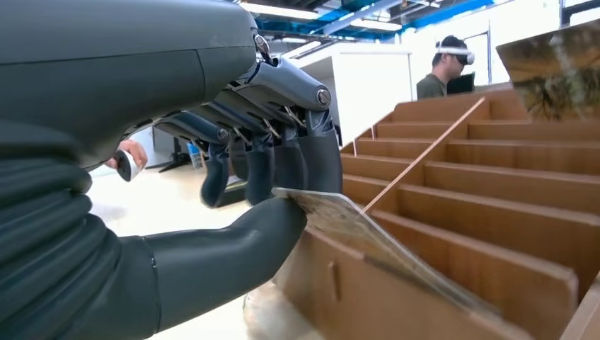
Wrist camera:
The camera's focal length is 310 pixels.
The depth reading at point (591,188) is 4.9 inches.
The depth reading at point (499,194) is 6.1 inches.
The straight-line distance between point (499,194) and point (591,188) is 1.4 inches.
